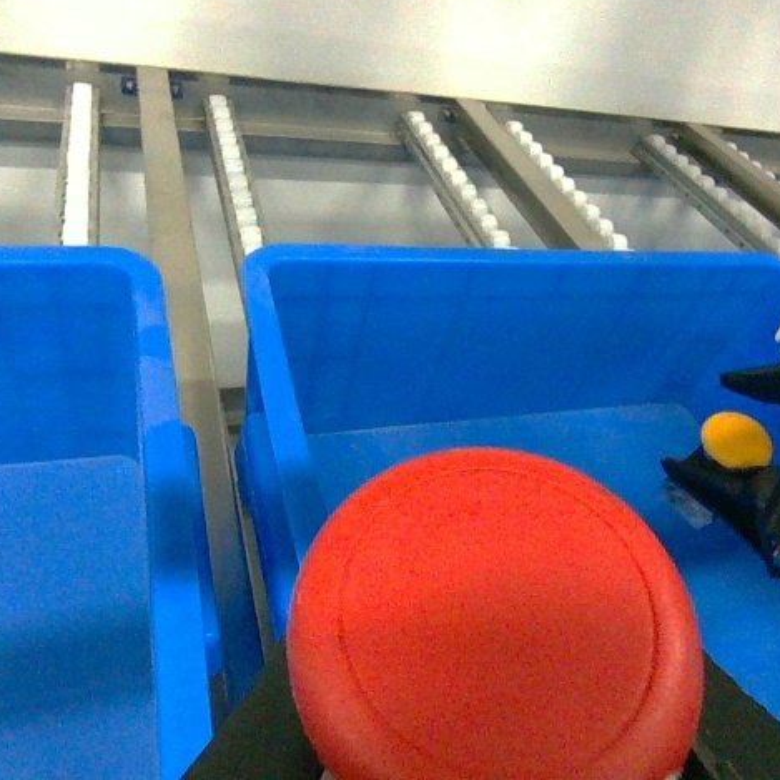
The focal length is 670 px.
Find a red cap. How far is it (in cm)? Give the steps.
Position in the image: (493, 626)
Endpoints: (291, 614), (692, 614)
Apparent size = 692 - 291 = 401 px
Real size: about 3.8 cm
Distance = focal length * real size / apparent size = 670 * 3.8 / 401 = 6.3 cm
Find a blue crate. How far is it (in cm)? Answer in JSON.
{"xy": [39, 639], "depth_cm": 36.1}
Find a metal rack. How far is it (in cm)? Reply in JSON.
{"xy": [82, 107], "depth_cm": 80.5}
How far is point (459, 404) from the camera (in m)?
0.527
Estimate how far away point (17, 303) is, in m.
0.345
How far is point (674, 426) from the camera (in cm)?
59.8
